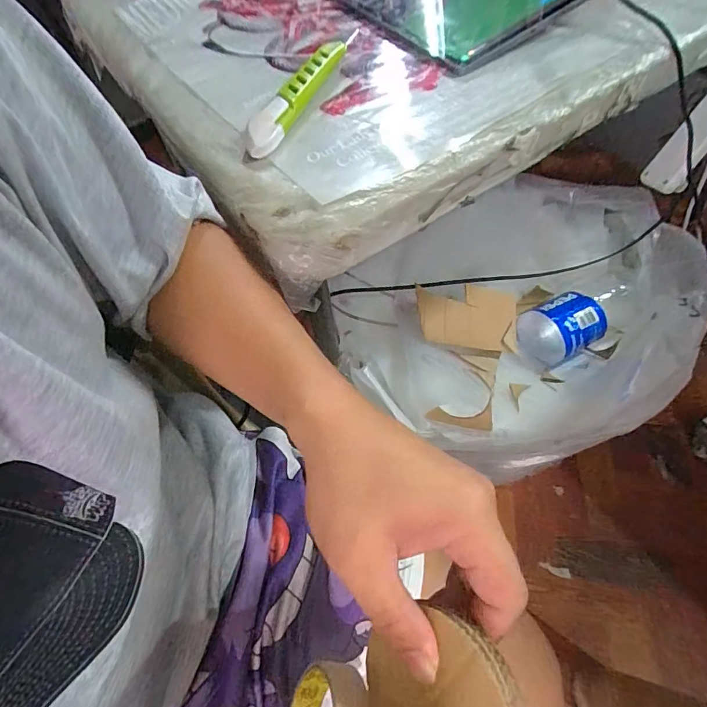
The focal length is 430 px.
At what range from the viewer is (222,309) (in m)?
0.283

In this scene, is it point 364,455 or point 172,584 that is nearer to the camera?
point 364,455

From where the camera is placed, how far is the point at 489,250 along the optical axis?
64.1 cm

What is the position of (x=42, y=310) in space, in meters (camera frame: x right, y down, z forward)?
(-0.141, -0.019, 0.197)

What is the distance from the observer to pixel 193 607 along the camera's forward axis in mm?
290

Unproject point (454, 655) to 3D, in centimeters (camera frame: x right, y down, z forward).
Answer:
(4.2, 12.6, 18.1)

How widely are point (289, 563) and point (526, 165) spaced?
37.2cm

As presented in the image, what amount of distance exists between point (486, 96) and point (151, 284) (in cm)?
30.9

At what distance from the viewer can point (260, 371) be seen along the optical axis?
0.797 feet

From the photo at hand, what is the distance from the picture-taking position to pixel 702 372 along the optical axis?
3.411ft

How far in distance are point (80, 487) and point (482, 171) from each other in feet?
1.088

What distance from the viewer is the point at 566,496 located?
91.0 centimetres

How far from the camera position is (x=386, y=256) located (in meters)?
0.629

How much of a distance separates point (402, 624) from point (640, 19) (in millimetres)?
525

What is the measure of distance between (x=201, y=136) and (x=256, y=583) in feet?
1.171

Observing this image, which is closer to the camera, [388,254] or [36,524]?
[36,524]

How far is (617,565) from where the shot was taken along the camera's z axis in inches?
33.01

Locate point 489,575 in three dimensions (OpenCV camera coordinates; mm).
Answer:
(57, 93, 182)

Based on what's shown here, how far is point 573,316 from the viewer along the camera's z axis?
0.586 m

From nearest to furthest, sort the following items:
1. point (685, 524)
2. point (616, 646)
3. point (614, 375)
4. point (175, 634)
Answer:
1. point (175, 634)
2. point (614, 375)
3. point (616, 646)
4. point (685, 524)

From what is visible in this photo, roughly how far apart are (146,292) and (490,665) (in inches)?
10.39

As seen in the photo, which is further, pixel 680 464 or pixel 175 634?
pixel 680 464

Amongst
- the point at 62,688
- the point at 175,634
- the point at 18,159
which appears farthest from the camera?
the point at 175,634
